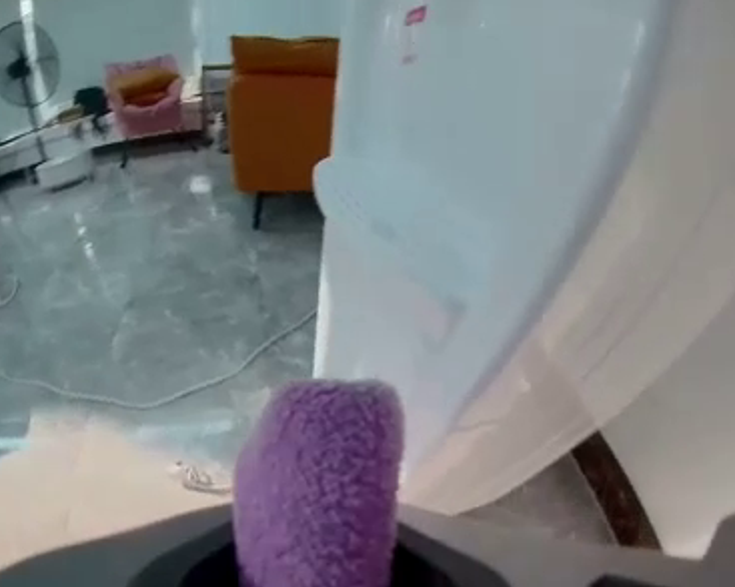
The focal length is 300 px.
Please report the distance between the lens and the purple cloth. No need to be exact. 2 in
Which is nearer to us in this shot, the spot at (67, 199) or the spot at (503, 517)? The spot at (503, 517)
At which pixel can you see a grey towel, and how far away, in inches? Not in the image
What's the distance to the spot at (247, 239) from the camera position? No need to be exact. 43 in
